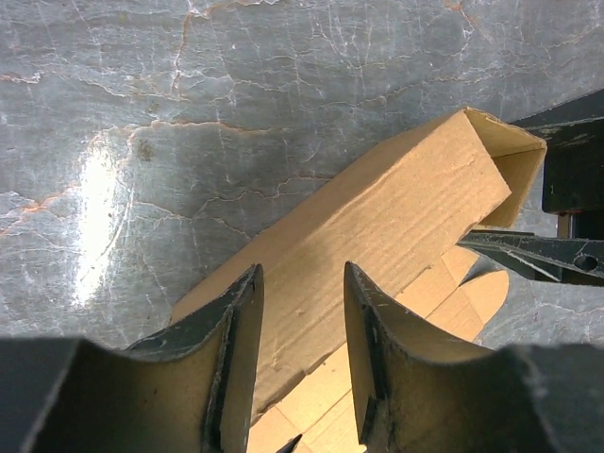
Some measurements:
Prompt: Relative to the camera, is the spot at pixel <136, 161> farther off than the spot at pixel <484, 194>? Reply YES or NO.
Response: YES

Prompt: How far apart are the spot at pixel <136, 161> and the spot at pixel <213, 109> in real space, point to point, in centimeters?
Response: ~5.4 cm

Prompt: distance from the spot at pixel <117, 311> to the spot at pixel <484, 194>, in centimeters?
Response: ~21.4 cm

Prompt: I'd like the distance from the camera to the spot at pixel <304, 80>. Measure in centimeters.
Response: ~23.6 cm

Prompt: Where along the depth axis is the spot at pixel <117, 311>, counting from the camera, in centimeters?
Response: ~21.9 cm

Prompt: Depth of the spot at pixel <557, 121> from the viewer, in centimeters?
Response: ~19.7 cm

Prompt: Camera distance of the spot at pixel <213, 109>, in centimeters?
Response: ~22.0 cm

